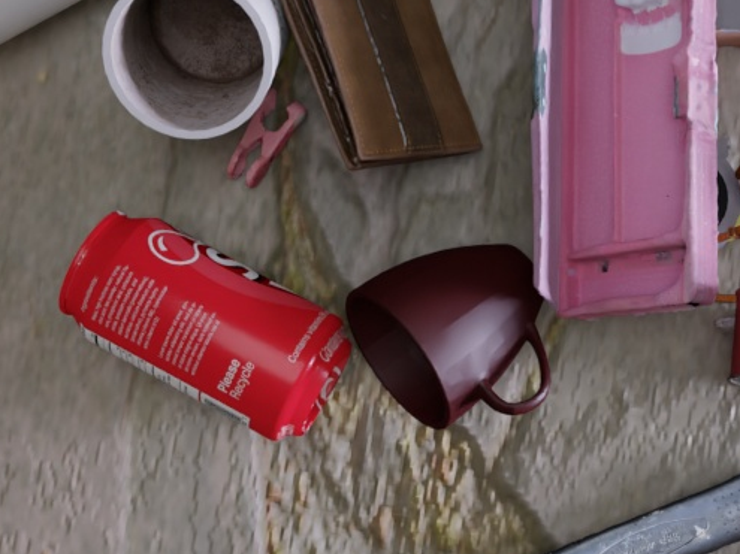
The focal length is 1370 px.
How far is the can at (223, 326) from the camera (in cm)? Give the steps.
Endpoints: (76, 252), (332, 390)
Physical size ≈ 15.4 cm
Size in the image = sqrt((332 - 76)^2 + (390 - 252)^2) = 291 px
Depth = focal length * physical size / size in the image = 1370 * 15.4 / 291 = 72.5 cm
